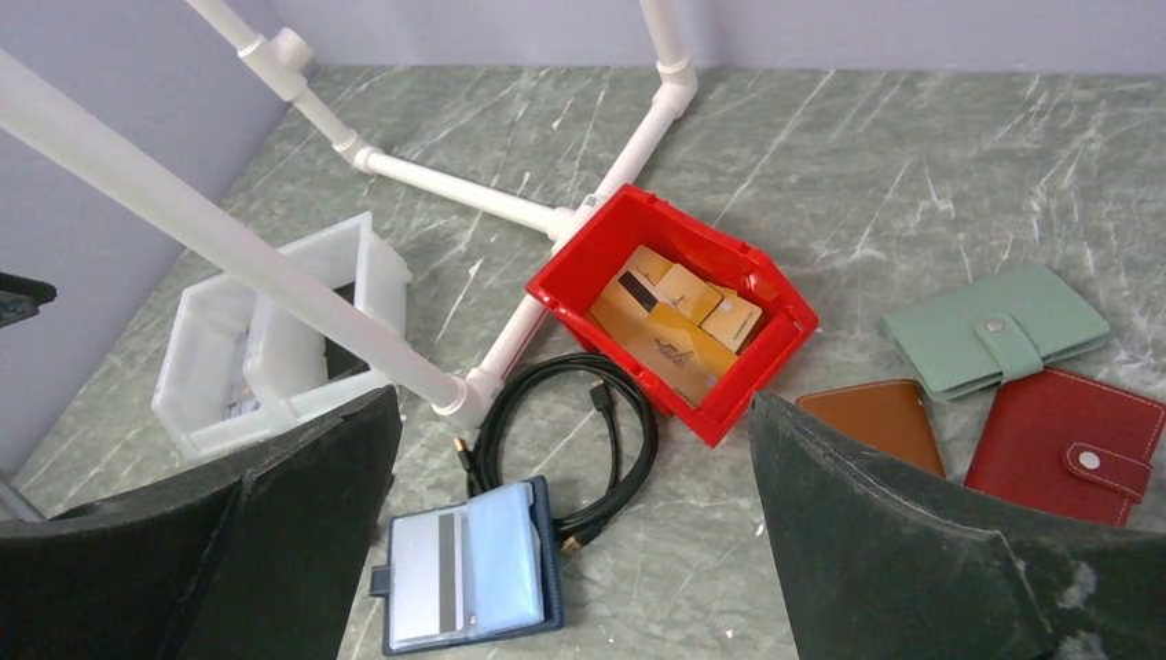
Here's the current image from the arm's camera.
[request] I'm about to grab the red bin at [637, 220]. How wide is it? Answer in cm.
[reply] Approximately 12.1 centimeters.
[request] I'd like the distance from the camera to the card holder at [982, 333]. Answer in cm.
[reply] That's 37.5 centimeters.
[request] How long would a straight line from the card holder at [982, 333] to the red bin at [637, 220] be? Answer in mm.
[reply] Estimated: 259 millimeters.
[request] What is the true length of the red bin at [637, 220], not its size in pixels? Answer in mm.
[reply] Maybe 183 millimeters.
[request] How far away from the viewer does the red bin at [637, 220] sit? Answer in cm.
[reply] Its depth is about 49.5 centimeters.
